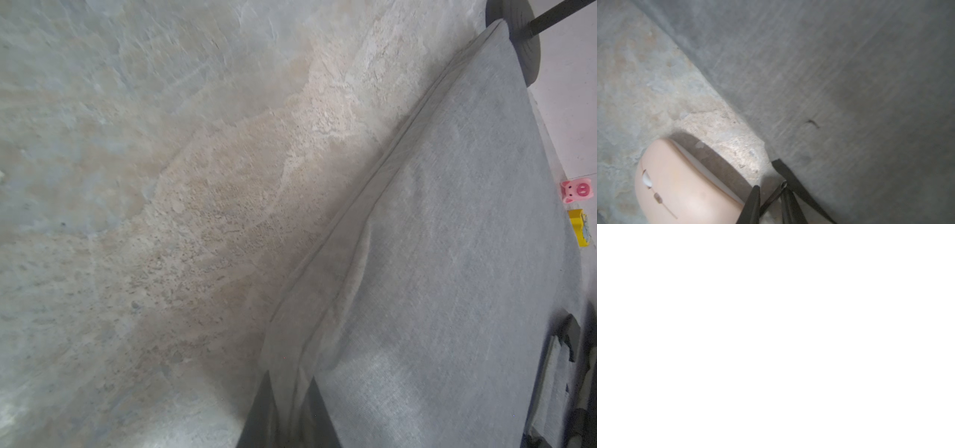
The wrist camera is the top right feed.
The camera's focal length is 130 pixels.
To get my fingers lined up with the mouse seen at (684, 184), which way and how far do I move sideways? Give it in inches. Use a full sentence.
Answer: Compared with the fingertips, the mouse seen at (684, 184) sits off to the side by 2.4 in left.
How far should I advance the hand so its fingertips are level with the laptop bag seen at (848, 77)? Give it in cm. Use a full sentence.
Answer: Counting only the direction the gripper points, the laptop bag seen at (848, 77) is ahead of the jaw tips by 0.7 cm.
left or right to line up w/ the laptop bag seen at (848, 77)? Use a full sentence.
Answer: To center on the laptop bag seen at (848, 77), the arm must translate right.
